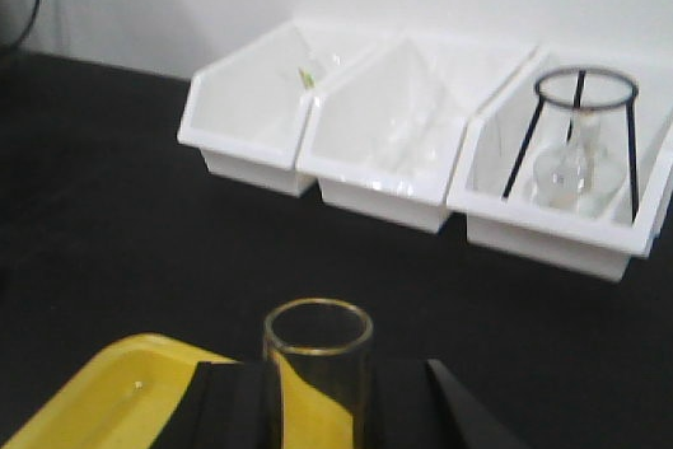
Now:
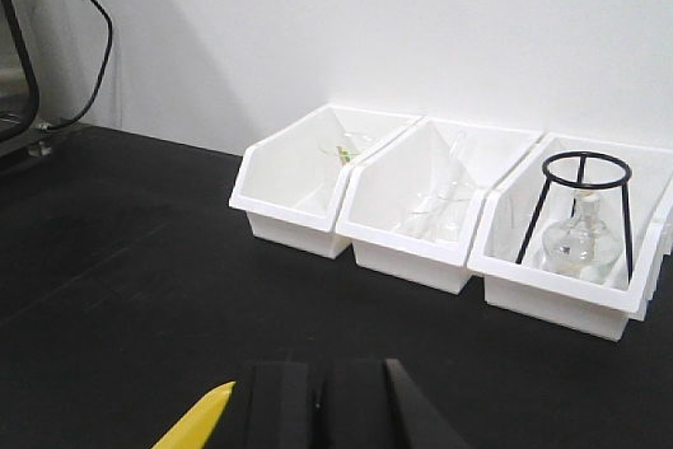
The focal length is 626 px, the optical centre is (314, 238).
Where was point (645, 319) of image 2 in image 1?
[650, 257]
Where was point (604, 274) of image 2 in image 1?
[604, 204]
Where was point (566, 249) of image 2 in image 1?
[561, 179]
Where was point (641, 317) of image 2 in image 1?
[646, 254]
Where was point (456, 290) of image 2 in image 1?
[434, 230]
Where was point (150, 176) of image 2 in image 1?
[99, 108]
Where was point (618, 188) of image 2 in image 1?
[623, 109]
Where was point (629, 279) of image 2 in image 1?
[633, 211]
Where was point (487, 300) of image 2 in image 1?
[470, 240]
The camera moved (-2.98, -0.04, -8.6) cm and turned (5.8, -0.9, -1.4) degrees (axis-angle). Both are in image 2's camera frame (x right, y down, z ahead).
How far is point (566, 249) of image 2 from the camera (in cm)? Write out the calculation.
In image 1: (561, 179)
Lens distortion: small
With the camera's turn undone = (561, 179) rotated by (-5.8, 0.9, 1.4) degrees = (572, 249)
Parallax in x = 572 - 566 = 6 px, too small to triangulate
Estimated depth ≈ 67.2 cm
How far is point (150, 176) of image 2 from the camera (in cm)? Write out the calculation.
In image 1: (99, 108)
Lens distortion: small
With the camera's turn undone = (99, 108) rotated by (-5.8, 0.9, 1.4) degrees = (116, 168)
Parallax in x = 116 - 150 = -34 px
Pixels from centre = 116 - 314 = -198 px
Depth = (focal length * move right - pixels from centre * move ahead) / parallax = (626 * (-2.98) - (-198) * (-8.6)) / (-34) = (-1865.48 - 1702.8) / (-34) = -3568.28 / (-34) = 104.9 cm
